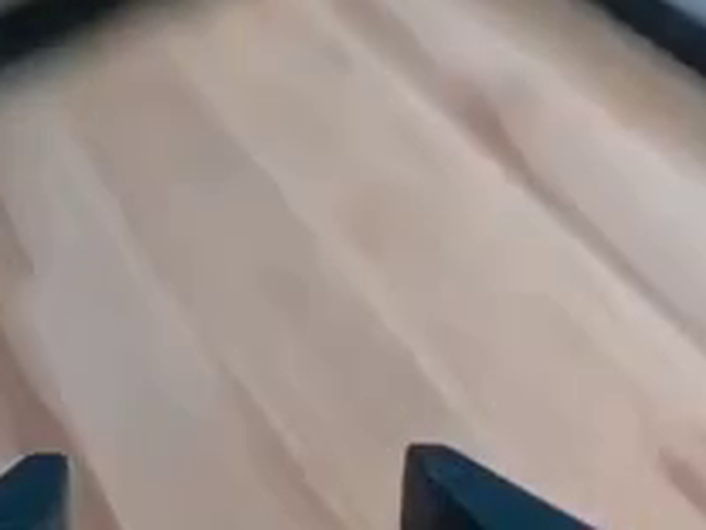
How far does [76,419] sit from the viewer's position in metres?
0.454

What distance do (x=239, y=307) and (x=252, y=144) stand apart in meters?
0.109

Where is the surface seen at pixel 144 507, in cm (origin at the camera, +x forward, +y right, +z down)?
(41.9, -8.2, 9.5)

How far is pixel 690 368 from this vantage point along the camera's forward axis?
0.433 metres

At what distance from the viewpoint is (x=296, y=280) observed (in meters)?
0.491

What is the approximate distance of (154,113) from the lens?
0.591 m

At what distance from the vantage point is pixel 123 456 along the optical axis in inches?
17.20

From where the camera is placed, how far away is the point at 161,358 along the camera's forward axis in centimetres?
47.1

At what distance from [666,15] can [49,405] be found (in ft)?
1.126

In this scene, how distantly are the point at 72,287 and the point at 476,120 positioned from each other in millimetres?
207

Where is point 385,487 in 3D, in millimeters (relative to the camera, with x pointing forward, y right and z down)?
(413, 10, 82)

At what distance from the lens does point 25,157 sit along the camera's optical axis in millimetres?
582

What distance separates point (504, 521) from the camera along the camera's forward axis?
0.295ft

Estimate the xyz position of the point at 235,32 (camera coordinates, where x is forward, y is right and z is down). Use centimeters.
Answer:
(63.1, -6.9, -13.2)

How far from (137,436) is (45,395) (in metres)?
0.052

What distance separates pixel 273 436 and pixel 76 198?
19.0cm

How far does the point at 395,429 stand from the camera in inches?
16.93
